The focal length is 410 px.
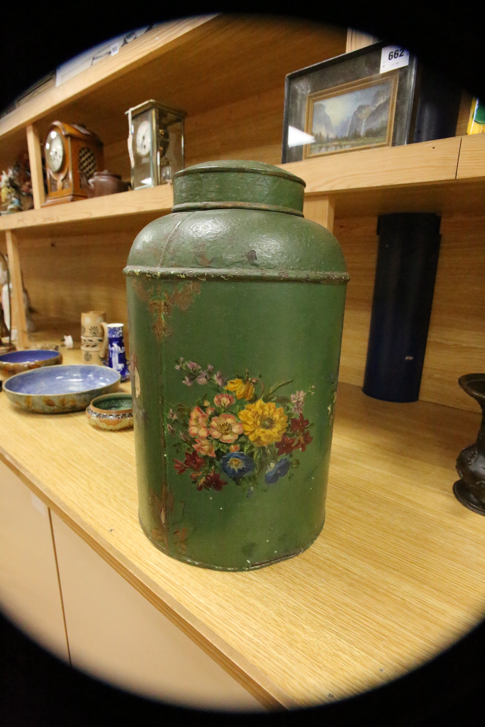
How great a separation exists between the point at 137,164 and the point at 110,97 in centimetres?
33

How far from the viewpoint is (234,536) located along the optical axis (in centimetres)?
51

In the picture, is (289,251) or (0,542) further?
(0,542)

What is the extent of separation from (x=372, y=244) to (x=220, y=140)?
61 centimetres

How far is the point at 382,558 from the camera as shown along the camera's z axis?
1.82 feet

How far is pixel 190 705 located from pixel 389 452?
0.55m

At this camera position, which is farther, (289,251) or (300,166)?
(300,166)

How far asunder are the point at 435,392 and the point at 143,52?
110 centimetres

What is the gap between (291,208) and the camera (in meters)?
0.50

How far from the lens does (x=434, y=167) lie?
551 millimetres

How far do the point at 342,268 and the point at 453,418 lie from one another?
69 centimetres

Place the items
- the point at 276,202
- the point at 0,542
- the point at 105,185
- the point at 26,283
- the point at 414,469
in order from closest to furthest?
the point at 276,202 < the point at 414,469 < the point at 0,542 < the point at 105,185 < the point at 26,283

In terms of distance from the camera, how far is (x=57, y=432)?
3.09ft

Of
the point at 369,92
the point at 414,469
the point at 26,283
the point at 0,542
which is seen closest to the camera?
the point at 369,92

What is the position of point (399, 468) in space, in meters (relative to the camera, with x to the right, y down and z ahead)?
(0.30, 0.20, 0.79)

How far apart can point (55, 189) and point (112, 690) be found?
4.78 feet

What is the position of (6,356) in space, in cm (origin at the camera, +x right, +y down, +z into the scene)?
(-81, -3, 141)

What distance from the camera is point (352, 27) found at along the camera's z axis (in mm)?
689

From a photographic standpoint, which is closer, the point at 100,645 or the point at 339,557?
the point at 339,557

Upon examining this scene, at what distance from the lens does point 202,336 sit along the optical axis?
46 centimetres

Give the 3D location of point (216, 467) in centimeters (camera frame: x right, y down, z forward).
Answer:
(-3, 12, 49)

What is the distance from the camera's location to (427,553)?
565 mm

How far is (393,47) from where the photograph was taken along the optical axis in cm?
63
